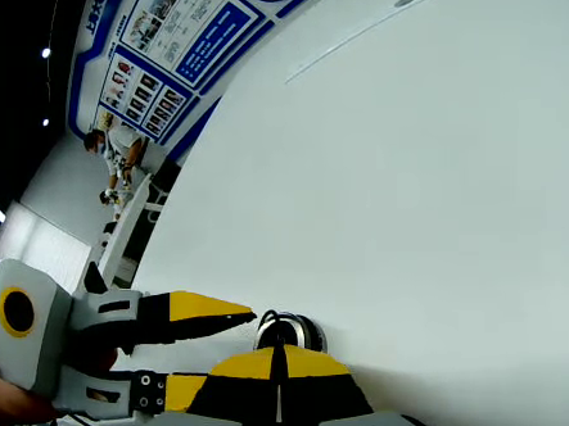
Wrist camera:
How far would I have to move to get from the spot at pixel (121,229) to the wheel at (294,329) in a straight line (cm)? 202.4 cm.
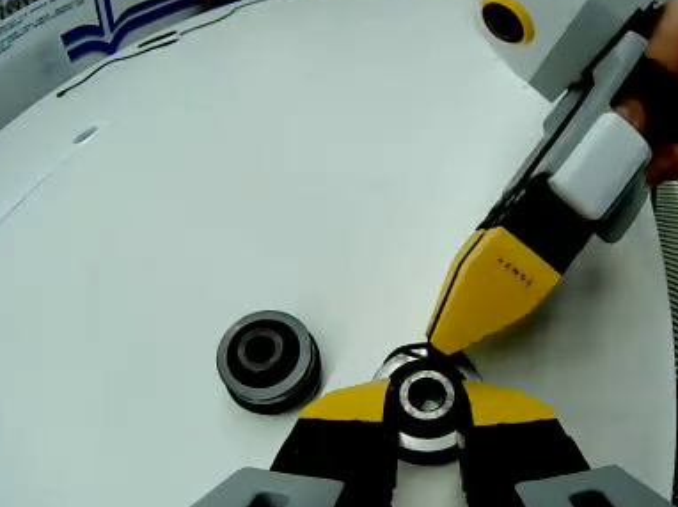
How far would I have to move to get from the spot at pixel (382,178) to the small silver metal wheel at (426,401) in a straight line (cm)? 15.3 cm.
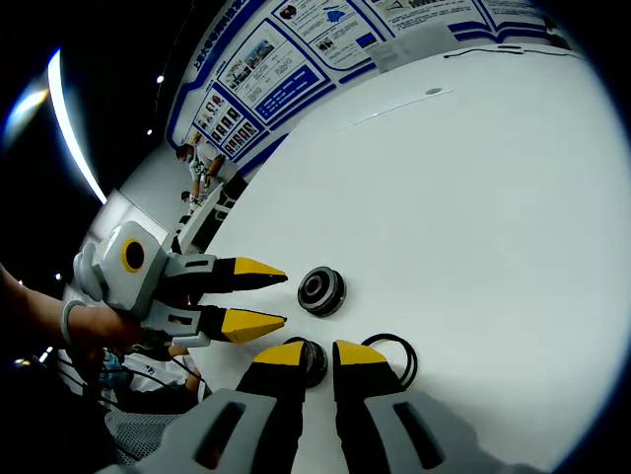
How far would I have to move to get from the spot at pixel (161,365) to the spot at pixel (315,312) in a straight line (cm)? 79.7 cm.
